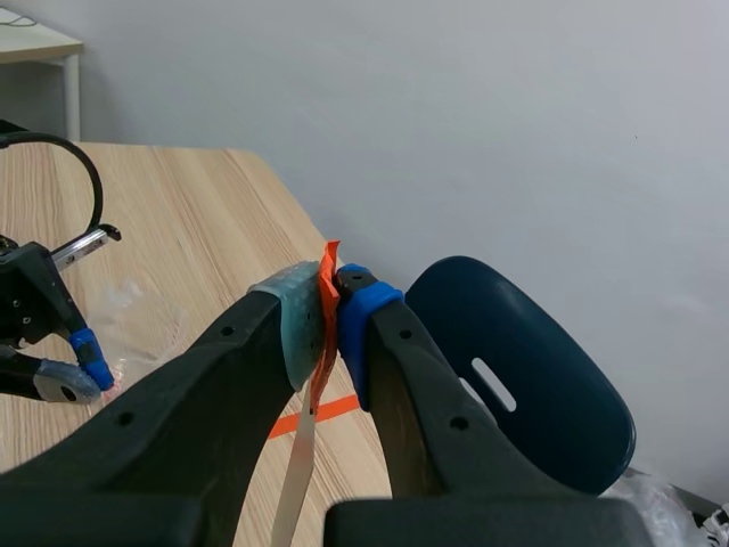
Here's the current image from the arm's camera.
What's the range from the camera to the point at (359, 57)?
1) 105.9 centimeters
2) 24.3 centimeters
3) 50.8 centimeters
1) 105.9 centimeters
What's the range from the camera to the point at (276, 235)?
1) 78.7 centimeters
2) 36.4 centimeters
1) 78.7 centimeters
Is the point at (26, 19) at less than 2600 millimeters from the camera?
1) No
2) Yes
2) Yes
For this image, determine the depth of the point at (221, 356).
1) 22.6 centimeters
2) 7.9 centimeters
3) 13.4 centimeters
2) 7.9 centimeters
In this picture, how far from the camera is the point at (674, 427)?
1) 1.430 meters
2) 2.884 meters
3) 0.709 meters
1) 1.430 meters
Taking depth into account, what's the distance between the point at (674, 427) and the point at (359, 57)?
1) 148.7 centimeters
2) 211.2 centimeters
1) 148.7 centimeters
